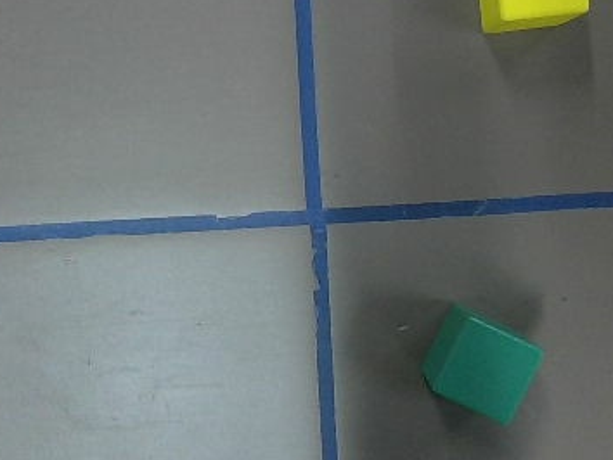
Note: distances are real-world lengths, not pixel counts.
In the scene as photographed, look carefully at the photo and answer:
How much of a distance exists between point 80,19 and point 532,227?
31.0 cm

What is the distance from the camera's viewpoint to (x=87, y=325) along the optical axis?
0.51 metres

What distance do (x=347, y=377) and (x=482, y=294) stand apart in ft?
0.33

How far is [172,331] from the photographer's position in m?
0.51

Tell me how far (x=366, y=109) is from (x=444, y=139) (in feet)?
0.17

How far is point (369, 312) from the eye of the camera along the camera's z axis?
513mm

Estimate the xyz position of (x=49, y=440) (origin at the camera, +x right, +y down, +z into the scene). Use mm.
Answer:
(-167, 137, 517)

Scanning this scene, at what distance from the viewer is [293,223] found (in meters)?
0.51

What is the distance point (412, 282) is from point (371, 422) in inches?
3.73

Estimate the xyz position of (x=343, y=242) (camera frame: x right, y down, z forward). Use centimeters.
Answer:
(2.3, 0.8, 50.8)

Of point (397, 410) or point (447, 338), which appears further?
point (397, 410)

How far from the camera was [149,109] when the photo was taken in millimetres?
498

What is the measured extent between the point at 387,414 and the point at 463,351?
8.4 cm

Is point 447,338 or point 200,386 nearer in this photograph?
point 447,338

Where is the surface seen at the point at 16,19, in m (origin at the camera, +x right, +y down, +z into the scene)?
(-0.179, -0.130, 0.492)

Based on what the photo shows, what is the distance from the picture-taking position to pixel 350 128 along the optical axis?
502 millimetres

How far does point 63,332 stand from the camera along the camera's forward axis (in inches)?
20.10

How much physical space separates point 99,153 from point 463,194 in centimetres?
23.0

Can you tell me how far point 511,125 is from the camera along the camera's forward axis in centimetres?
50.4

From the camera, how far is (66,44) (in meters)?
0.49
